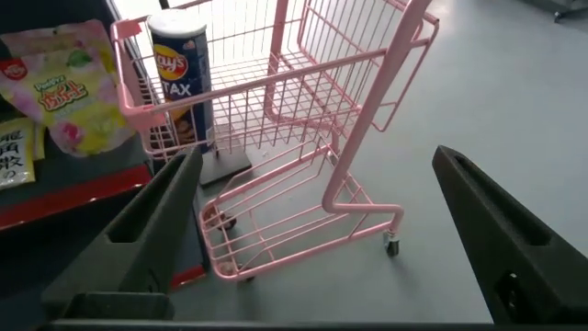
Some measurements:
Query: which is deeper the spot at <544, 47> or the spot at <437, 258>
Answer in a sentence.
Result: The farther one is the spot at <544, 47>.
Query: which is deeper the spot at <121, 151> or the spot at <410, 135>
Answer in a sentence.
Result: The farther one is the spot at <410, 135>.
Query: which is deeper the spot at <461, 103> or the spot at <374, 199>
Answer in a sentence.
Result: The farther one is the spot at <461, 103>.
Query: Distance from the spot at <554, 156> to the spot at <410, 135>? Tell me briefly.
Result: Around 0.62m, point to point.
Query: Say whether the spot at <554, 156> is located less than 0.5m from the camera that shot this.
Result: No.
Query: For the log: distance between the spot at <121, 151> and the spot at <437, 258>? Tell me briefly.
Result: About 1.00m, straight-line.
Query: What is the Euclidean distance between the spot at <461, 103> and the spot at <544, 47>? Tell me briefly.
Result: 0.88m or so.
